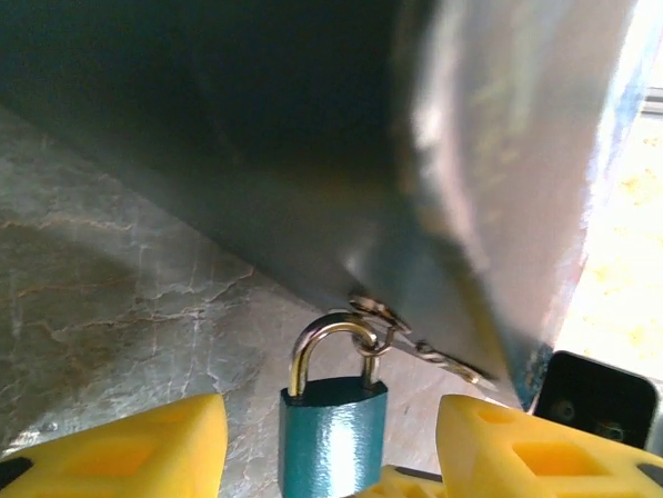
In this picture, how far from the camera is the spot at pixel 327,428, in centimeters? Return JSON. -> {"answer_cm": 9.5}
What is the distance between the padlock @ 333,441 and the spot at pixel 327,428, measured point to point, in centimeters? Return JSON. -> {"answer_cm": 0.4}
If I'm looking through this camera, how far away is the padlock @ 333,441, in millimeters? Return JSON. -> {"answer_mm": 95}
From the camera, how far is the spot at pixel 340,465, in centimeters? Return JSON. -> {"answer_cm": 9.6}
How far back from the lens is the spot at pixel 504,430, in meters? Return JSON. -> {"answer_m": 0.073}
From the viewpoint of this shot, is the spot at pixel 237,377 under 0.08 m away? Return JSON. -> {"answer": false}
